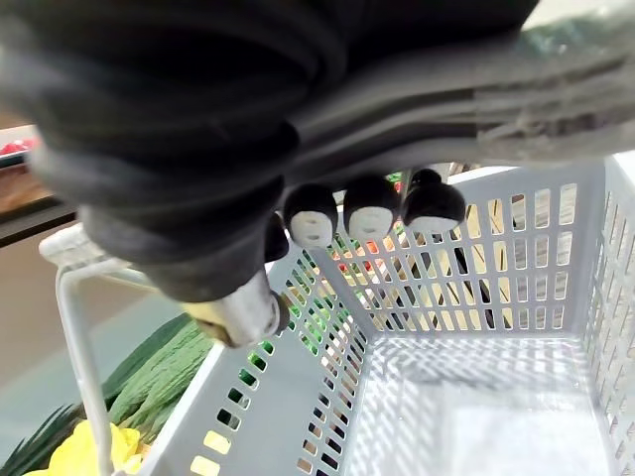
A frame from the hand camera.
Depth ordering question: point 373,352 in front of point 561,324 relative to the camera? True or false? False
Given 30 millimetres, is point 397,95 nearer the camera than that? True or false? False
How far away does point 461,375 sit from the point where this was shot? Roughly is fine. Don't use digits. Three hundred thirteen millimetres
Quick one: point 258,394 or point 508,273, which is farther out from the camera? Point 508,273
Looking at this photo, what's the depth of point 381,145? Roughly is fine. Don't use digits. Eighty-one millimetres
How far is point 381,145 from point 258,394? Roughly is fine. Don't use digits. Two hundred eight millimetres
